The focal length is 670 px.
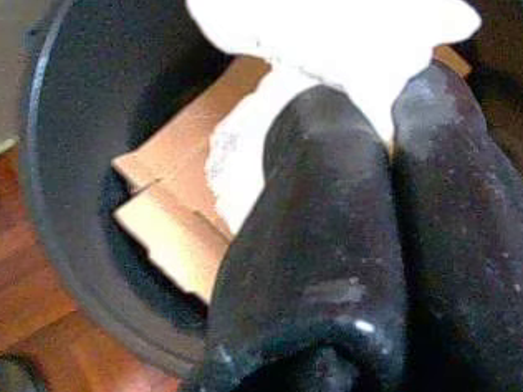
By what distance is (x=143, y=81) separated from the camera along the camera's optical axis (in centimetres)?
45.9

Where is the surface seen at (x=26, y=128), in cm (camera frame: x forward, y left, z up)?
(36.9, 12.2, 3.6)

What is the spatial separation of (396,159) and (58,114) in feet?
1.146

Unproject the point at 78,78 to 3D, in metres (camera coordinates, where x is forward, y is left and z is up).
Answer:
(0.402, 0.105, 0.069)

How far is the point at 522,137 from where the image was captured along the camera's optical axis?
13.43 inches

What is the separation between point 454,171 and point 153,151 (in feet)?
1.366

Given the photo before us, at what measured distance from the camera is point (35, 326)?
2.104 ft

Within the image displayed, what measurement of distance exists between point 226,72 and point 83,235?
6.55 inches

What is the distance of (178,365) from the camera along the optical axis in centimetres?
32.5

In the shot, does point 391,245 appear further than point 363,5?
No

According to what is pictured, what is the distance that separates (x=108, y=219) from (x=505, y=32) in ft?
0.847

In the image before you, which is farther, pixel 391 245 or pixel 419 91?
pixel 419 91

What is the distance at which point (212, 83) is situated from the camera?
0.493 m

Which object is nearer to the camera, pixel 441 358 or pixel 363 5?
pixel 441 358

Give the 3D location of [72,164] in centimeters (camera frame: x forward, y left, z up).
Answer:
(40.3, 10.8, 1.9)

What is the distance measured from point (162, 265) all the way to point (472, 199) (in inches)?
14.46

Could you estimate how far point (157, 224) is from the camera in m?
0.439

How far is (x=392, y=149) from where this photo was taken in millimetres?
69

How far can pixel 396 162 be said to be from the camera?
6.7cm

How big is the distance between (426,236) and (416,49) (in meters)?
0.037

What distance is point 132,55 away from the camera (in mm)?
438
